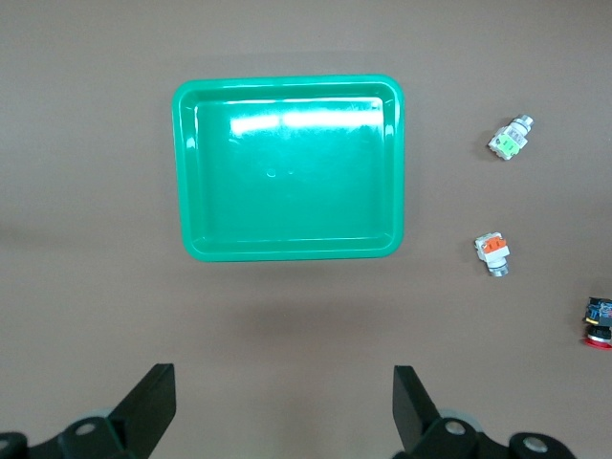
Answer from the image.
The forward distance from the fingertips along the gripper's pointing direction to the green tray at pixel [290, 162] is 0.414 meters.
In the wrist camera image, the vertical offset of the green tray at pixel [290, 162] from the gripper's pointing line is 0.135 meters up.
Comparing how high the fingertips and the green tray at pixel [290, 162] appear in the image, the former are lower.
